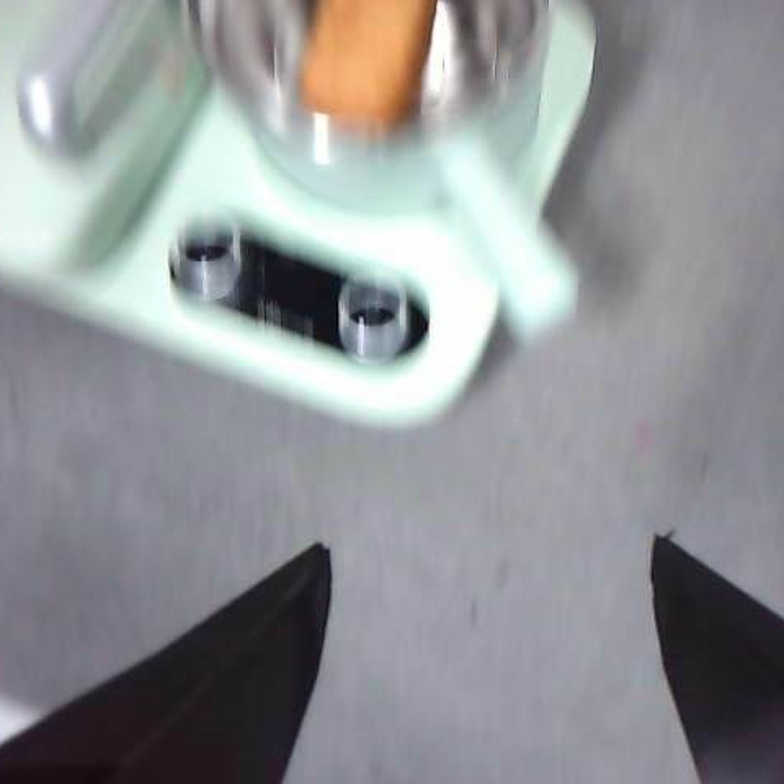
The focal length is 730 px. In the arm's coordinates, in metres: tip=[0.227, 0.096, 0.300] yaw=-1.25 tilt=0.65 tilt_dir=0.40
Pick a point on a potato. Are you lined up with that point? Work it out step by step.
Potato: at (366, 62)
Where the gripper would land, going straight down: (512, 591)
Offset right in the picture: about -0.061 m
Offset up in the picture: about 0.213 m
Picture right, in the arm's axes = (cos(yaw), sin(yaw)) = (cos(-1.25), sin(-1.25)) = (0.315, -0.949)
Picture up, in the arm's axes = (-sin(yaw), cos(yaw)) = (0.949, 0.315)
Move = offset right * picture right + offset up * picture up = -0.061 * (0.315, -0.949) + 0.213 * (0.949, 0.315) = (0.183, 0.125) m
Goal = tip + move = (0.227, 0.096) + (0.183, 0.125) = (0.410, 0.221) m
Distance to move = sqrt(0.183^2 + 0.125^2) = 0.222 m
Lined up (within 0.02 m)? 0.222 >= 0.02, so no
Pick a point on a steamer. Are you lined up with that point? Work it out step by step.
Steamer: at (360, 172)
Where the gripper would land, going straight down: (512, 591)
Offset right in the picture: about -0.065 m
Offset up in the picture: about 0.170 m
Picture right, in the arm's axes = (cos(yaw), sin(yaw)) = (cos(-1.25), sin(-1.25)) = (0.315, -0.949)
Picture up, in the arm's axes = (-sin(yaw), cos(yaw)) = (0.949, 0.315)
Move = offset right * picture right + offset up * picture up = -0.065 * (0.315, -0.949) + 0.170 * (0.949, 0.315) = (0.141, 0.115) m
Goal = tip + move = (0.227, 0.096) + (0.141, 0.115) = (0.368, 0.211) m
Distance to move = sqrt(0.141^2 + 0.115^2) = 0.182 m
Lined up (within 0.02 m)? 0.182 >= 0.02, so no
